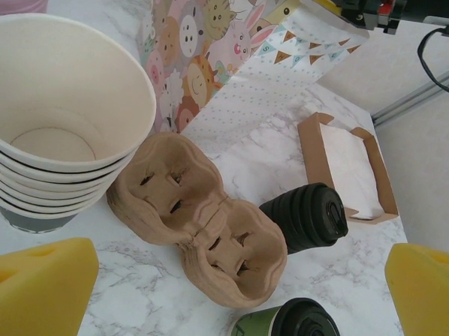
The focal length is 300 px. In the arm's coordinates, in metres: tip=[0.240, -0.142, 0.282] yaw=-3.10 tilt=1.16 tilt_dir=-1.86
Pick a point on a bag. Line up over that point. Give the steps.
Bag: at (196, 53)
Going straight down, the gripper lands at: (78, 307)
Offset right in the picture ≈ 0.028 m
Offset up in the picture ≈ 0.248 m
Picture right, in the arm's axes = (cos(yaw), sin(yaw)) = (cos(-3.10), sin(-3.10)) = (-0.999, -0.042)
Picture up, in the arm's axes = (-sin(yaw), cos(yaw)) = (0.042, -0.999)
Move = offset right * picture right + offset up * picture up = 0.028 * (-0.999, -0.042) + 0.248 * (0.042, -0.999) = (-0.018, -0.249) m
Target = tip + move = (0.240, -0.142) + (-0.018, -0.249) = (0.222, -0.391) m
Length of the move = sqrt((-0.018)^2 + (-0.249)^2) = 0.250 m
Lined up before moving (within 0.02 m)? 0.250 >= 0.02, so no
